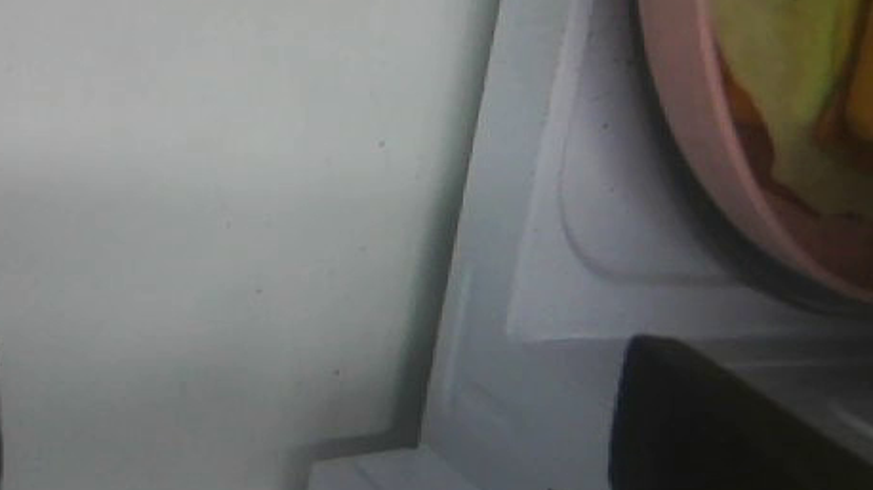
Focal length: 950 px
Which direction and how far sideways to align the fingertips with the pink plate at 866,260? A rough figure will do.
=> Right 6 in.
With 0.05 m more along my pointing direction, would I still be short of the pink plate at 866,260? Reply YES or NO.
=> YES.
